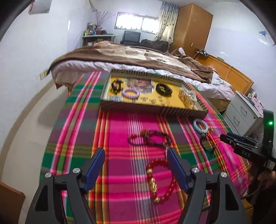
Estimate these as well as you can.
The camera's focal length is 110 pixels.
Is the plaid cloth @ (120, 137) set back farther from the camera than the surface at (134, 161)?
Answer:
yes
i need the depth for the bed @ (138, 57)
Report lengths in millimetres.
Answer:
about 956mm
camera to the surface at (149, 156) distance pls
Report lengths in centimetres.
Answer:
about 18.7cm
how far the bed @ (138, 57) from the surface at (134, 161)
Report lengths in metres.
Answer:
about 1.066m
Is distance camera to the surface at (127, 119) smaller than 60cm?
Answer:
yes
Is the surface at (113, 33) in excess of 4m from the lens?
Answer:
no
